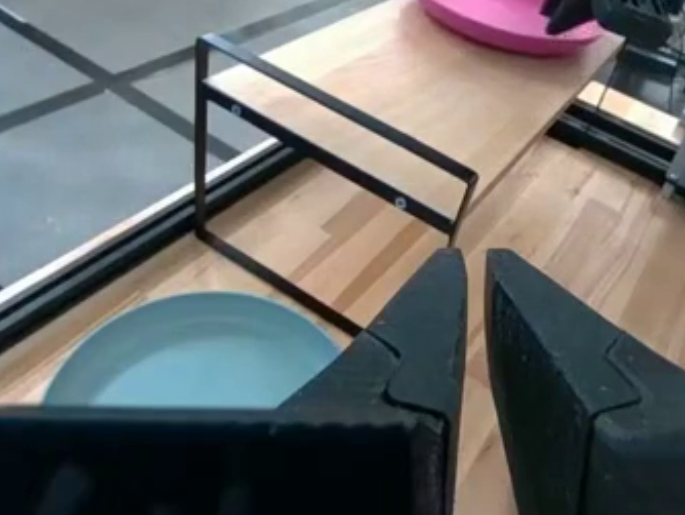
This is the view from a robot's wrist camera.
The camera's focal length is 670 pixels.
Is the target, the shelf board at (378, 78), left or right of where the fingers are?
Left.

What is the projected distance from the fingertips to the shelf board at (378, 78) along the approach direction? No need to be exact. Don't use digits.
Thirty-nine centimetres.

